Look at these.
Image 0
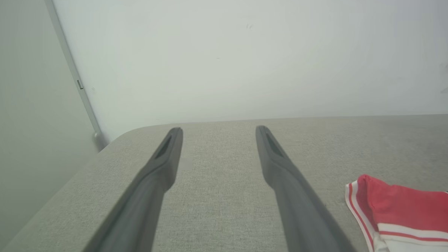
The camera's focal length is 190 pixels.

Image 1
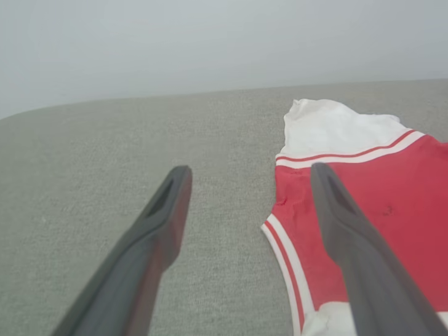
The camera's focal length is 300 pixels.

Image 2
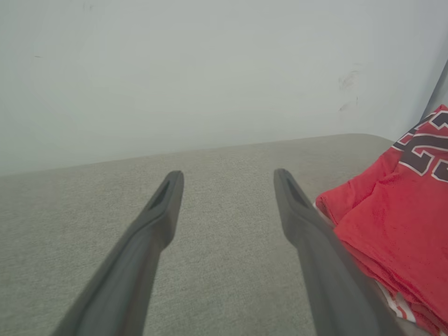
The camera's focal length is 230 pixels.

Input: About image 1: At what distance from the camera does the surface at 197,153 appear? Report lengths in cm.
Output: 33.6 centimeters
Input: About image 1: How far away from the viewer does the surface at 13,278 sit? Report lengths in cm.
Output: 24.4 centimeters
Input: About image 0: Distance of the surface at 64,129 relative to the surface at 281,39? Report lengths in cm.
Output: 82.3 centimeters
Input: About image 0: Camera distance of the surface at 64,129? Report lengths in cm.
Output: 65.9 centimeters
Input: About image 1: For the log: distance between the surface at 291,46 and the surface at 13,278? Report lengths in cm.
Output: 57.2 centimeters
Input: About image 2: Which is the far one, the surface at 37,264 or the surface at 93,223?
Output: the surface at 93,223
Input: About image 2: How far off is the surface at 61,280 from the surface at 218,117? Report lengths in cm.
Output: 50.7 centimeters
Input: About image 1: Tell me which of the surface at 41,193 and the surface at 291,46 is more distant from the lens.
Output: the surface at 291,46
